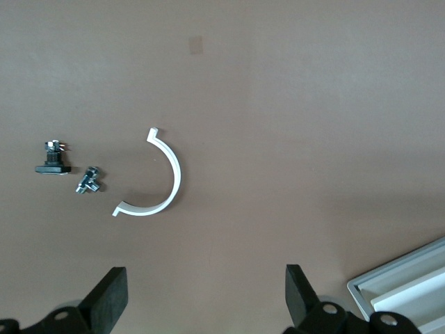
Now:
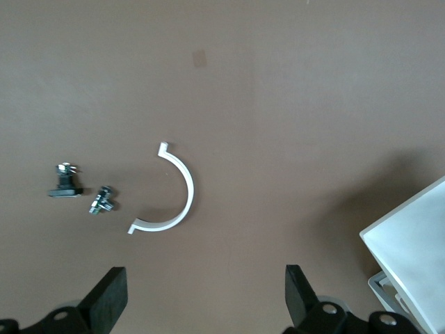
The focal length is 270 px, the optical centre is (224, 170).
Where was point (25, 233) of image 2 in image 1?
[10, 206]
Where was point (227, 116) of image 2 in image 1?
[220, 106]
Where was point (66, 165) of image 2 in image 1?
[55, 143]
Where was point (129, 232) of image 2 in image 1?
[113, 214]
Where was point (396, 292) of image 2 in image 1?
[373, 297]
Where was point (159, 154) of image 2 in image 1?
[148, 140]
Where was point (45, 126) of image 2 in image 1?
[36, 101]
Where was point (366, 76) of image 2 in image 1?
[366, 77]
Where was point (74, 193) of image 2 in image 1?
[61, 170]
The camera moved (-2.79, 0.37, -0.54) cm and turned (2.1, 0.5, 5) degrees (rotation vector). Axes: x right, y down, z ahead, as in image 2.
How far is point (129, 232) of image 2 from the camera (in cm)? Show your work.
Same point in image 1: (113, 214)
Lens distortion: small
Corrected for the turn = (113, 214) rotated by (-2.1, -0.5, -5) degrees = (114, 234)
Shift in x = 114 - 129 = -15 px
Pixels from centre = 114 - 224 = -110 px
Depth = (focal length * move right - pixels from centre * move ahead) / shift = (270 * (-2.79) - (-110) * (-0.54)) / (-15) = (-753.3 - 59.4) / (-15) = -812.7 / (-15) = 54.2 cm
